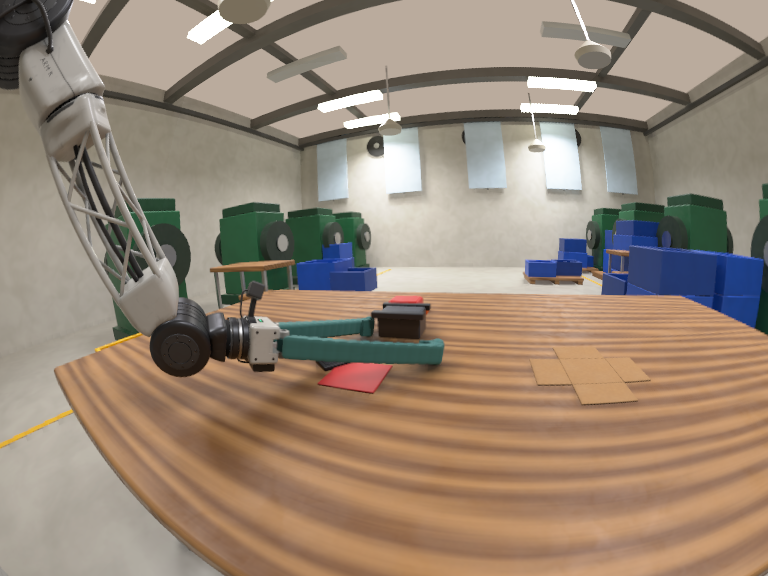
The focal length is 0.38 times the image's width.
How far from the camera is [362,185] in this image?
8932 mm

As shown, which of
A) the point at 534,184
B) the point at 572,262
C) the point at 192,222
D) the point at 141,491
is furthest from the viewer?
the point at 534,184

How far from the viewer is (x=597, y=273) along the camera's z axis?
5508mm

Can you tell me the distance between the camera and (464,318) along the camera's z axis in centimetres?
78.1

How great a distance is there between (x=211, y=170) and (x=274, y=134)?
117.72 inches

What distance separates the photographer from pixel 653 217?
3984 mm

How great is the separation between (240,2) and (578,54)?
3.203 metres

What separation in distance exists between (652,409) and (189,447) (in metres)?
0.624

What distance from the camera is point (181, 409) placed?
0.350 m

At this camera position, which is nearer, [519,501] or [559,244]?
[519,501]

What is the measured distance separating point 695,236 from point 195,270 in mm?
9408

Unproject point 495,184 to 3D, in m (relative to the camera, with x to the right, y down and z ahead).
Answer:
(3.163, -2.936, 7.513)

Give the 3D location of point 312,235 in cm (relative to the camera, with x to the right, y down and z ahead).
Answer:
(-157.8, -115.8, 623.9)

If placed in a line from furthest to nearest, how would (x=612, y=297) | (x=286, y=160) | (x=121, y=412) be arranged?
1. (x=286, y=160)
2. (x=612, y=297)
3. (x=121, y=412)

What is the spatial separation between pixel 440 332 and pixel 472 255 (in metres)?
8.042

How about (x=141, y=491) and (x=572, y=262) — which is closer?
(x=141, y=491)

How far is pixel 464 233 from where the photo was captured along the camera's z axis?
822.0 cm

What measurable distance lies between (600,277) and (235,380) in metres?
7.179

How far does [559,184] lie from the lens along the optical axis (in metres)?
6.887

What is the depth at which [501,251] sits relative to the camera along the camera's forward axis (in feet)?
26.126

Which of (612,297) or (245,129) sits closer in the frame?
(612,297)

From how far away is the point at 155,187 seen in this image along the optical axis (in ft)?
14.716

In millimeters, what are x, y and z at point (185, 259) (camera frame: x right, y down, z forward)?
(-2325, -334, 2862)
